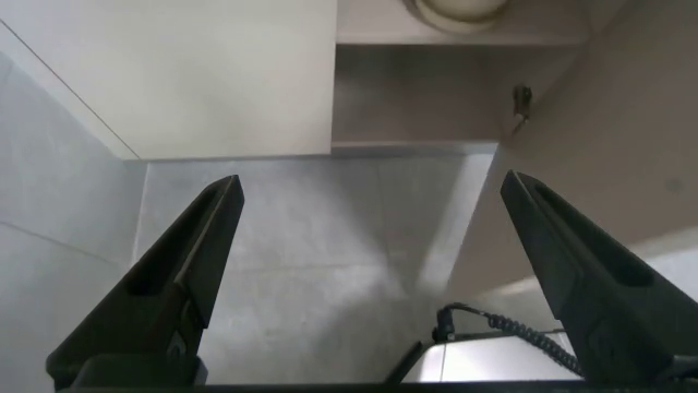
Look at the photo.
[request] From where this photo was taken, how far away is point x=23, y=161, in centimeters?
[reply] 48.3 centimeters.
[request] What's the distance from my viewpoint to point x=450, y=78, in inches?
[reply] Depth: 32.9 inches.
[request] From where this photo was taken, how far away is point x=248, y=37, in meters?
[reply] Depth: 0.463 meters.
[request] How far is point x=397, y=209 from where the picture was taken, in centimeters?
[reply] Somewhere near 84.7 centimeters.
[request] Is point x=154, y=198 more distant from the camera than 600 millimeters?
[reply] yes
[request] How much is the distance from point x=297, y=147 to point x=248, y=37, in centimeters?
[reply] Roughly 29.0 centimeters in a straight line.
